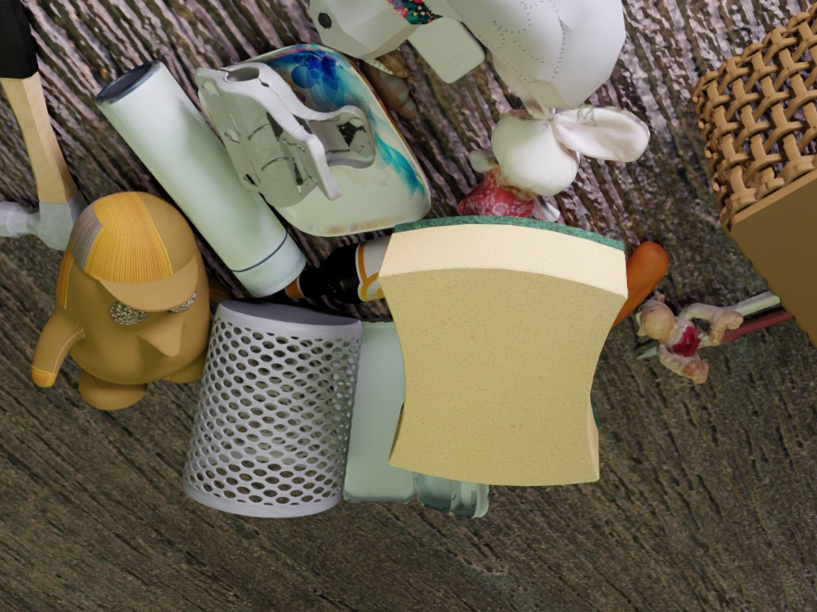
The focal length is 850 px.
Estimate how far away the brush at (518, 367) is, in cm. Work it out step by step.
Opposite edges: (503, 217), (503, 486)
Physical span parallel to the image plane ≈ 23.7 cm
Span in pixels = 486 - 217 = 269 px
Depth = focal length · physical span / span in pixels = 850 · 23.7 / 269 = 74.9 cm
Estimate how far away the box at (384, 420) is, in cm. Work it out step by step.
Opposite edges: (390, 322), (391, 503)
Physical span parallel to the image plane ≈ 19.2 cm
Span in pixels = √((391 - 390)² + (503 - 322)²) = 181 px
Depth = focal length · physical span / span in pixels = 850 · 19.2 / 181 = 90.2 cm
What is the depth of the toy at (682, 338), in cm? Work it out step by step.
Opposite edges: (647, 300), (719, 345)
Physical span parallel to the image plane ≈ 8.7 cm
Span in pixels = √((719 - 647)² + (345 - 300)²) = 85 px
Depth = focal length · physical span / span in pixels = 850 · 8.7 / 85 = 87.0 cm
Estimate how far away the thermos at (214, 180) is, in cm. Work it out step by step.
Opposite edges: (124, 76), (281, 289)
Physical span parallel to the image plane ≈ 24.5 cm
Span in pixels = √((281 - 124)² + (289 - 76)²) = 265 px
Depth = focal length · physical span / span in pixels = 850 · 24.5 / 265 = 78.6 cm
